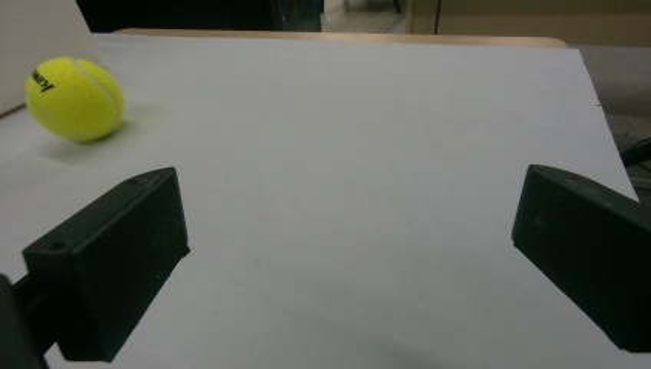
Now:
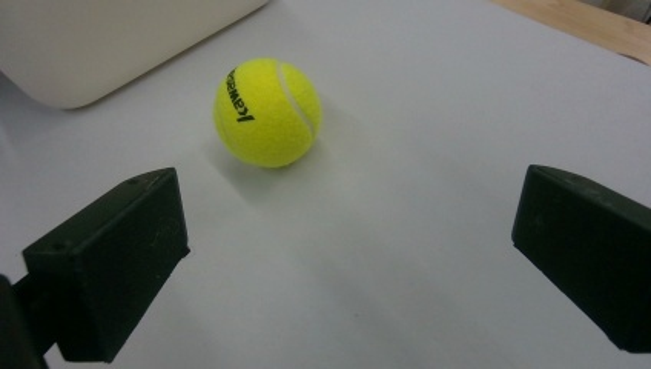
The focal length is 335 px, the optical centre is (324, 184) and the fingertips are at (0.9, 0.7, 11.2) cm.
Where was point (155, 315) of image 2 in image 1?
out of view
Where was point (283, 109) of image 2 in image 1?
[77, 77]
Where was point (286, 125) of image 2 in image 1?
[83, 88]
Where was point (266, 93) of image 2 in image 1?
[61, 68]
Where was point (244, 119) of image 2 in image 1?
[47, 88]
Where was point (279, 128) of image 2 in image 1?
[77, 91]
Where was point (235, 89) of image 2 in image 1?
[37, 72]
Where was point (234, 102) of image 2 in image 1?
[36, 80]
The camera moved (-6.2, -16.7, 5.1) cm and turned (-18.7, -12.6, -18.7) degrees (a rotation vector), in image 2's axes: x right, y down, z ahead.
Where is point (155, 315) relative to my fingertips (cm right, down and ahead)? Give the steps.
Match in image 1: out of view, so can't triangulate
Depth by eye ≈ 18.0 cm
Right of the camera = (x - centre x) × depth / focal length = (155 - 324) × 18.0 / 335 = -9.1 cm
Down from the camera = (y - centre y) × depth / focal length = (315 - 184) × 18.0 / 335 = 7.0 cm
From the fingertips = (right, down, depth) - fingertips = (-9.1, 7.0, 18.0) - (0.9, 0.7, 11.2) = (-10.0, 6.3, 6.8) cm
If I closed now, would that point be between the fingertips? no
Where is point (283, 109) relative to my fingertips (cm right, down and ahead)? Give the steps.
Match in image 1: (77, 77)
Lens distortion: small
Without the rotation = (77, 77) rotated by (18.7, 12.6, 18.7) degrees = (205, -111)
Shift in y = -111 - 109 = -220 px
Pixels from centre = -111 - 184 = -295 px
Depth = (focal length × move down - pixels from centre × move ahead) / shift = (335 × (-16.7) - (-295) × 5.1) / (-220) = (-5594.5 - (-1504.5)) / (-220) = -4090 / (-220) = 18.6 cm
Right of the camera = (x - centre x) × depth / focal length = (283 - 324) × 18.6 / 335 = -2.3 cm
Down from the camera = (y - centre y) × depth / focal length = (109 - 184) × 18.6 / 335 = -4.2 cm
From the fingertips = (right, down, depth) - fingertips = (-2.3, -4.2, 18.6) - (0.9, 0.7, 11.2) = (-3.2, -4.9, 7.4) cm
If I closed now, would that point be between the fingertips? no
